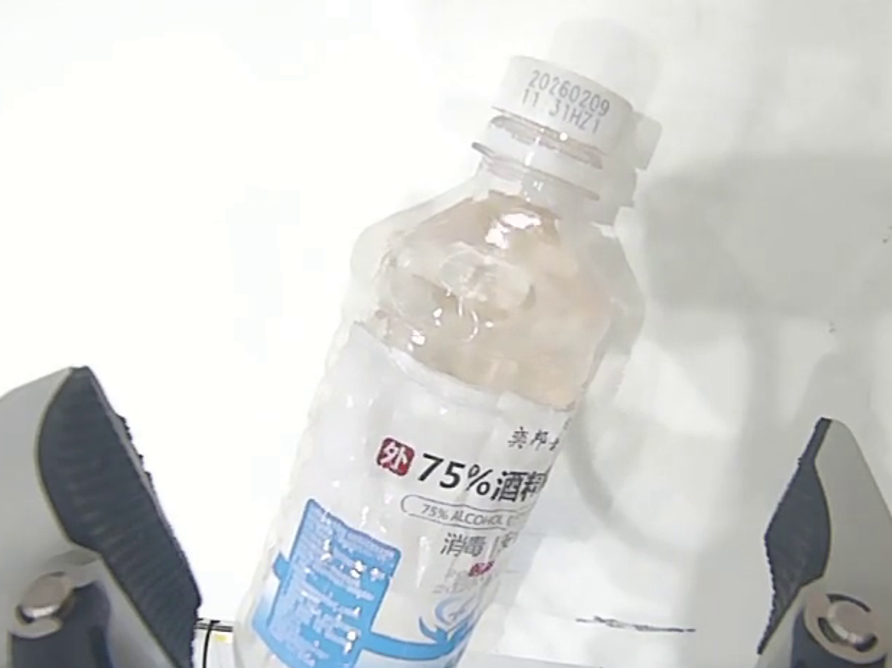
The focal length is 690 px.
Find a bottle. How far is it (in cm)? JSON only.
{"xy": [471, 341], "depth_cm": 14.7}
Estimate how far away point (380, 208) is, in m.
0.201
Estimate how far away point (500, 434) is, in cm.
15.0
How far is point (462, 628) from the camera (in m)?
0.173
